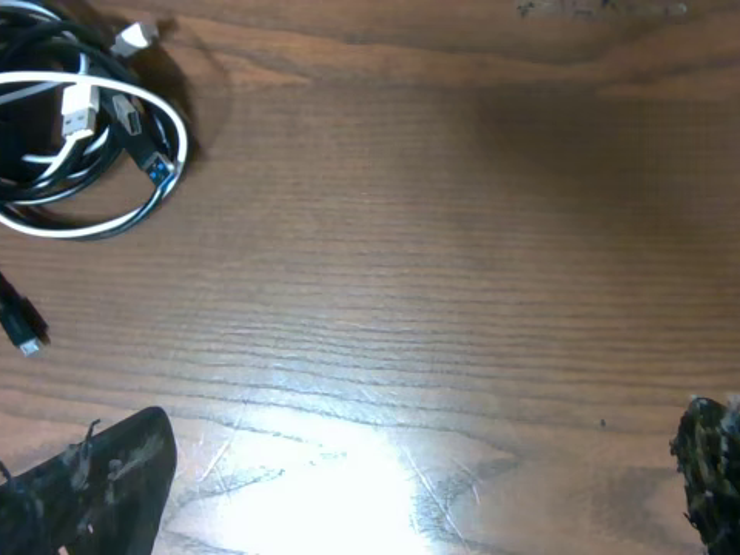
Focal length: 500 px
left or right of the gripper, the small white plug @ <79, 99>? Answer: left
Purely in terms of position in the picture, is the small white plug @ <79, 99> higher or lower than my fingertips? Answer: higher
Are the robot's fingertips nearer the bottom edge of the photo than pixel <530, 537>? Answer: no
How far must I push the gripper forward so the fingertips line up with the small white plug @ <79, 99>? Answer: about 150 mm
